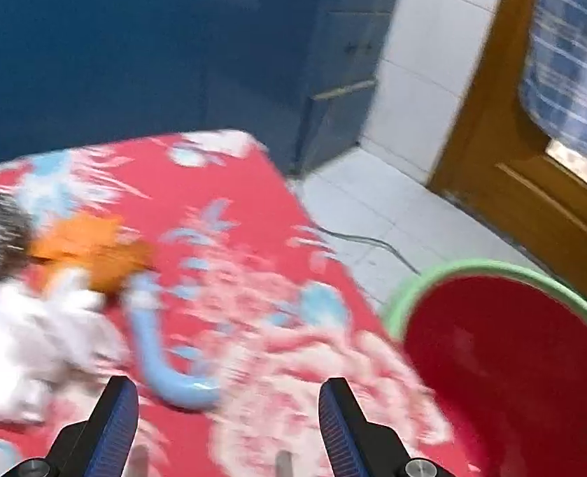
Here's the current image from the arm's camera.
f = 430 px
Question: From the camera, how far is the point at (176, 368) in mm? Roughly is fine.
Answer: Roughly 192 millimeters from the viewpoint.

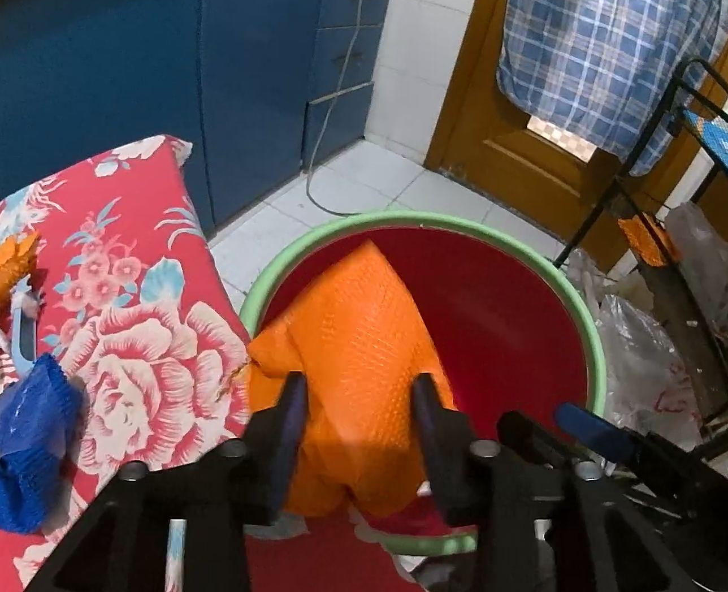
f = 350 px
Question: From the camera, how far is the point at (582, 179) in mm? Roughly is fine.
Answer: Roughly 1006 millimeters from the viewpoint.

